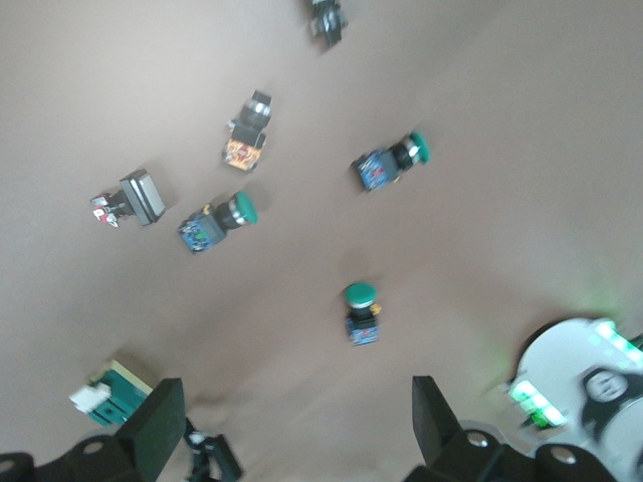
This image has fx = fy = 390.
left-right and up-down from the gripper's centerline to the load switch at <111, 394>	left: 228 millimeters, down: 144 millimeters
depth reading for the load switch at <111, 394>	436 millimeters
